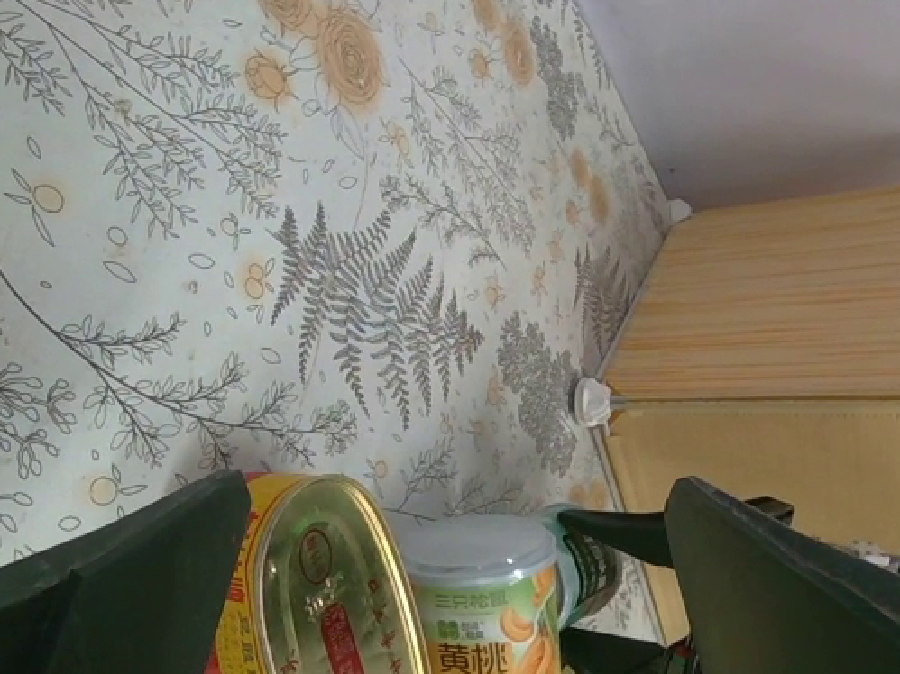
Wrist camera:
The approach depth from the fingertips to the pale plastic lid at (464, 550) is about 6.4 cm.
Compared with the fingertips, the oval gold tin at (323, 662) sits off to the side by 4.6 cm to the left.
